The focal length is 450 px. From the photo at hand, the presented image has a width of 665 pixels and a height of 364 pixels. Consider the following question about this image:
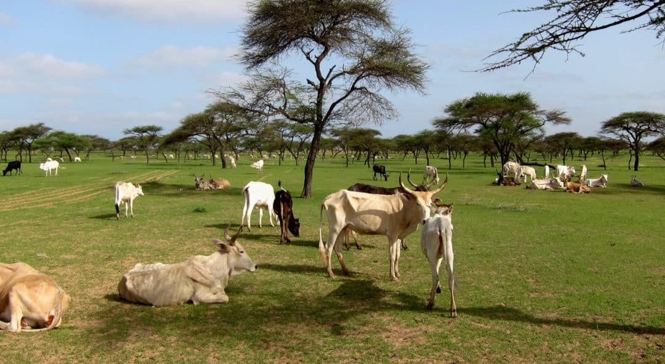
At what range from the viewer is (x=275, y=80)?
2038 centimetres

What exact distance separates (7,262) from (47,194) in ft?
47.4

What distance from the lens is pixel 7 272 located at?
5660 mm

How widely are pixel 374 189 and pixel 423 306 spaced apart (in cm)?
585

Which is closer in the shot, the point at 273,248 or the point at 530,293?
the point at 530,293

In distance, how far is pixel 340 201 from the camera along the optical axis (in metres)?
8.32

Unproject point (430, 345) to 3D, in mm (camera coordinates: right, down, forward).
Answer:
(1106, 1860, 5152)

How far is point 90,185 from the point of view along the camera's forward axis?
1032 inches

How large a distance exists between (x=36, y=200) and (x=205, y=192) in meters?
7.13

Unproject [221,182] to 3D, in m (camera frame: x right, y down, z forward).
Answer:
(-6.16, 0.05, 25.19)

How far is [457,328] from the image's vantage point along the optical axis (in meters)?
5.64

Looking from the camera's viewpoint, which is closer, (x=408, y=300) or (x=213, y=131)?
(x=408, y=300)

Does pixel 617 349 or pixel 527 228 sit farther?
pixel 527 228

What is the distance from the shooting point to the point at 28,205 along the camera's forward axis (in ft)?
56.8

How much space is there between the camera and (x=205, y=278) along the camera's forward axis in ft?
21.6

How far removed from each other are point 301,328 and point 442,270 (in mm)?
3401

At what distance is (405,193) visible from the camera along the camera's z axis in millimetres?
8969

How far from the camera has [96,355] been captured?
4.93m

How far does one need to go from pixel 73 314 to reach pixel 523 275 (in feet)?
23.3

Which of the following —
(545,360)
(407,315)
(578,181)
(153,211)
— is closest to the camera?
(545,360)

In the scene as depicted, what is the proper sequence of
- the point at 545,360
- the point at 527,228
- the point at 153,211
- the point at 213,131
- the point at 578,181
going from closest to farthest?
the point at 545,360 < the point at 527,228 < the point at 153,211 < the point at 578,181 < the point at 213,131

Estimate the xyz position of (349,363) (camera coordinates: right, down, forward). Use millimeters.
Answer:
(178, 1901, 4766)

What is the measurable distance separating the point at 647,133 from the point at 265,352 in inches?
1903
